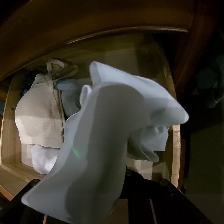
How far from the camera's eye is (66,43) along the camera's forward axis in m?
0.107

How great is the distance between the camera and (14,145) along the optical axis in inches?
8.98

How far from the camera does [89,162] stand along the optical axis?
0.204ft

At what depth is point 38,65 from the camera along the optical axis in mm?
264

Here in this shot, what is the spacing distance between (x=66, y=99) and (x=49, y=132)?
70mm

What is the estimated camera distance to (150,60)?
0.770ft

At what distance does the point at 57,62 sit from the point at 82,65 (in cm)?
6.5

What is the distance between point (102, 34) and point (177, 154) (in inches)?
5.93

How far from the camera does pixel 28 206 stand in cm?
4.1

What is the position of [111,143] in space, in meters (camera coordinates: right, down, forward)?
(0.000, 0.019, 0.070)

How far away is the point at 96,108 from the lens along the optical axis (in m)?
0.069

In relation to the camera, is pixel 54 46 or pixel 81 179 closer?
pixel 81 179

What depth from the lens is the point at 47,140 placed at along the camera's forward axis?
19.9cm

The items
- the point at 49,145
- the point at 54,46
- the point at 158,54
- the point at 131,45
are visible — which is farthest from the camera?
the point at 131,45

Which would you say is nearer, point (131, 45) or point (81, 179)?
point (81, 179)

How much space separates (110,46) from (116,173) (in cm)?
26.1

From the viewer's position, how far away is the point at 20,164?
0.221m

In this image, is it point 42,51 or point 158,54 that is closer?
point 42,51

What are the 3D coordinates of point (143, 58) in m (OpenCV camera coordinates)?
(0.072, -0.116, 0.239)

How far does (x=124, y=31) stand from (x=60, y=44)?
0.069 meters

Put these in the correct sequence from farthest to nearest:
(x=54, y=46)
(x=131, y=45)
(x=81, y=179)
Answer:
(x=131, y=45) → (x=54, y=46) → (x=81, y=179)

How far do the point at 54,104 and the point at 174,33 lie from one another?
0.693 ft

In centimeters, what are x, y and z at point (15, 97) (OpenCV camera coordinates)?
(-26.1, -4.4, 24.6)
